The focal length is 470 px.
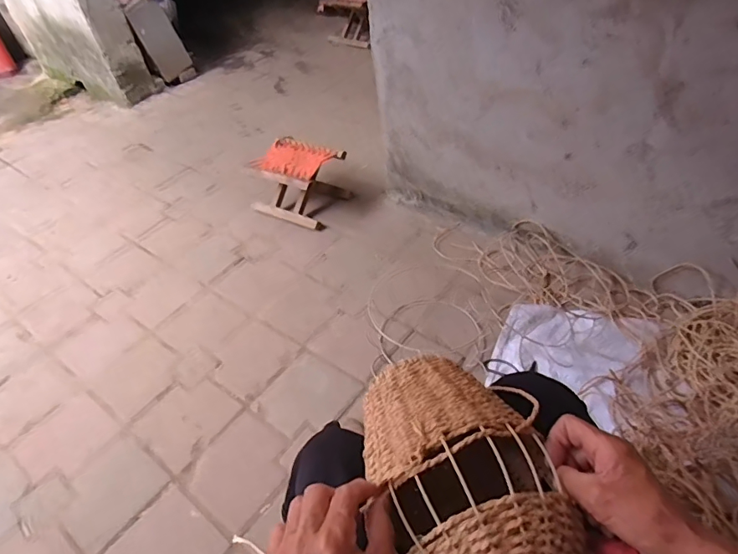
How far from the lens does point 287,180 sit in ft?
4.931

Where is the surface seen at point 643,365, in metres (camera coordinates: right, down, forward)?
(0.638, 0.205, 1.097)

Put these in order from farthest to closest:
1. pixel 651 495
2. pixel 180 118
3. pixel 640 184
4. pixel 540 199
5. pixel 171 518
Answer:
pixel 180 118
pixel 540 199
pixel 640 184
pixel 171 518
pixel 651 495

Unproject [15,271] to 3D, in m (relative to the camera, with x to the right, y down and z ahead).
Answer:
(-1.190, -0.018, 1.591)

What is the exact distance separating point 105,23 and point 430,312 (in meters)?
2.133

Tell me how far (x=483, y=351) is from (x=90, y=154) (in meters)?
1.971

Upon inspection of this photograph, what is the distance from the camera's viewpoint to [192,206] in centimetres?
177.5

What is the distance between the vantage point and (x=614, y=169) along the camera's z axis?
3.702 ft

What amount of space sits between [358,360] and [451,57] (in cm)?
78.5

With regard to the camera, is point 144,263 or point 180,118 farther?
point 180,118

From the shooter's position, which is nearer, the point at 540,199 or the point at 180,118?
the point at 540,199

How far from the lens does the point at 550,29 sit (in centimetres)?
100.5

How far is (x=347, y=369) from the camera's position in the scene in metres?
1.137

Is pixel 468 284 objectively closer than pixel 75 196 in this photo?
Yes

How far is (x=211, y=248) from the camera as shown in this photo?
1576 mm

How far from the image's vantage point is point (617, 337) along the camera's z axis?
43.51 inches

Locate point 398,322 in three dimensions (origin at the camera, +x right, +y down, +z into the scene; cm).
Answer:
(8.1, 12.4, 128.7)

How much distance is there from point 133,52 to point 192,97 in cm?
34.4

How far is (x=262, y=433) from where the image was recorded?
1063 mm

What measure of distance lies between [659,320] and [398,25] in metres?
0.992

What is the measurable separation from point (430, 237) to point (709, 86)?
79.7cm

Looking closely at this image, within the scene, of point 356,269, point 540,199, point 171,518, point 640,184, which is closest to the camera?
point 171,518

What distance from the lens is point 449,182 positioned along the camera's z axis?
57.81 inches
